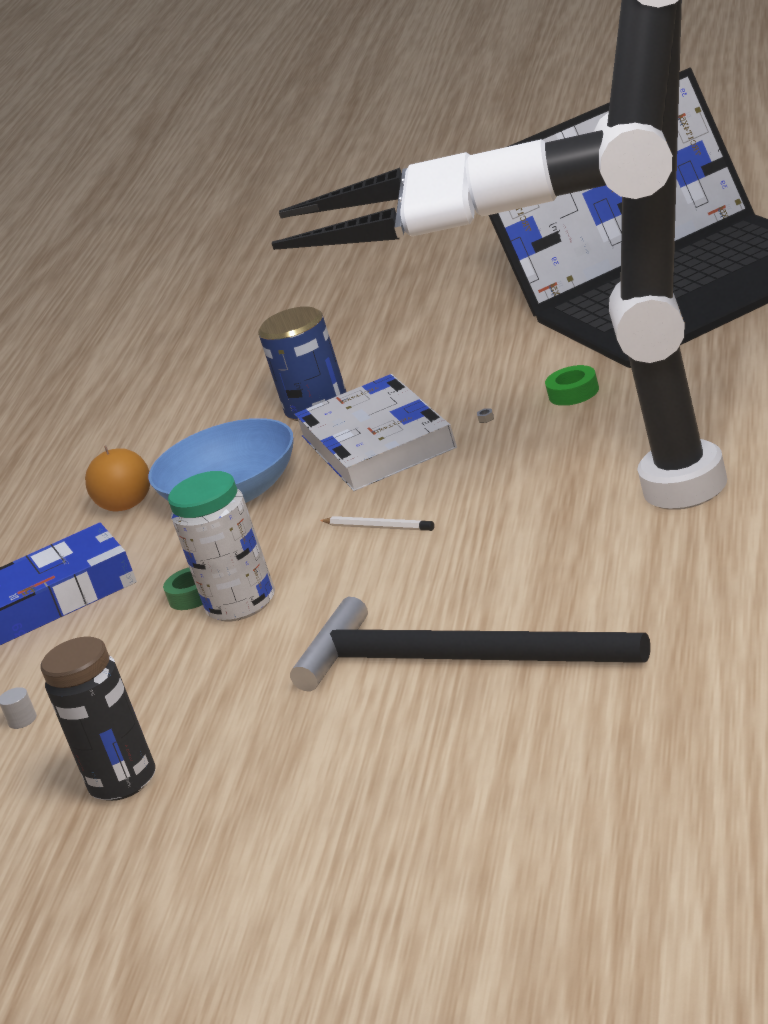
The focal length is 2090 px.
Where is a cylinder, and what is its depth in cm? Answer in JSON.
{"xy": [17, 708], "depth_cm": 190.9}
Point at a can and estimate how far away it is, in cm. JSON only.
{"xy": [301, 359], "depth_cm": 229.3}
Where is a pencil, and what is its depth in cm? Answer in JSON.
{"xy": [380, 523], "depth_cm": 206.2}
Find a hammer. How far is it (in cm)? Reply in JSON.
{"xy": [456, 645], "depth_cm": 180.2}
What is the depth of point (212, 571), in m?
1.953
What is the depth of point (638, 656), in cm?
172.5
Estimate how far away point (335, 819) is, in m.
1.663
